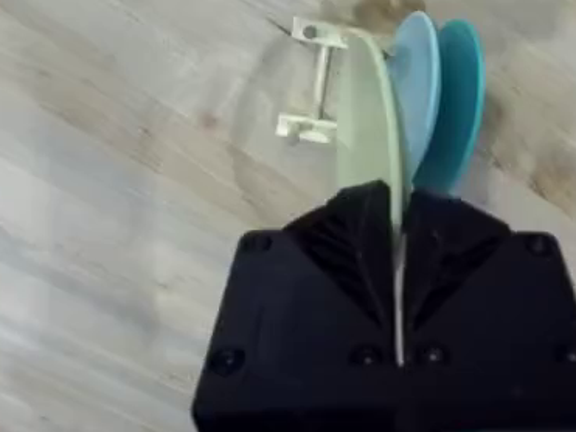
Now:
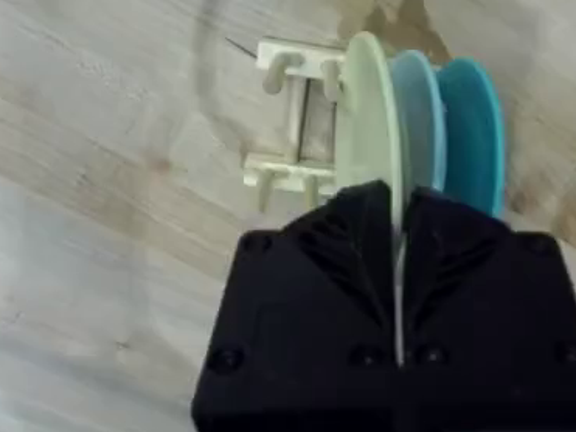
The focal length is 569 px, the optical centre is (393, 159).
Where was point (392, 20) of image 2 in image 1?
[395, 5]
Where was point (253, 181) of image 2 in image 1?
[285, 131]
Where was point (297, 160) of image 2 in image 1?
[320, 117]
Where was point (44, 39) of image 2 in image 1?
[125, 16]
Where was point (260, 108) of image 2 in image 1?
[290, 74]
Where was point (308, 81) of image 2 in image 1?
[330, 51]
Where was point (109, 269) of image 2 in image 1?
[159, 214]
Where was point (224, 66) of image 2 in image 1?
[264, 40]
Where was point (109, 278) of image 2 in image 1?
[158, 222]
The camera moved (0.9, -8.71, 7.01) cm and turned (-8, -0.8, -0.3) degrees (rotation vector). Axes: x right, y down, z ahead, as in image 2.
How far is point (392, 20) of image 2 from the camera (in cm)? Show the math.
In image 1: (395, 5)
Lens distortion: small
With the camera's turn undone = (395, 5) rotated by (8, 0.8, 0.3) degrees = (404, -84)
Shift in y = -84 − 20 = -104 px
Pixels from centre = -84 − 159 = -243 px
Depth = (focal length × move down − pixels from centre × move ahead) ÷ shift = (569 × (-8.71) − (-243) × 7.01) ÷ (-104) = (-4955.99 − (-1703.43)) ÷ (-104) = -3252.56 ÷ (-104) = 31.3 cm
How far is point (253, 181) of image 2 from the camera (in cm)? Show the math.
In image 1: (285, 131)
Lens distortion: small
With the camera's turn undone = (285, 131) rotated by (8, 0.8, 0.3) degrees = (292, 50)
Shift in y = 50 − 181 = -131 px
Pixels from centre = 50 − 159 = -109 px
Depth = (focal length × move down − pixels from centre × move ahead) ÷ shift = (569 × (-8.71) − (-109) × 7.01) ÷ (-131) = (-4955.99 − (-764.09)) ÷ (-131) = -4191.9 ÷ (-131) = 32.0 cm
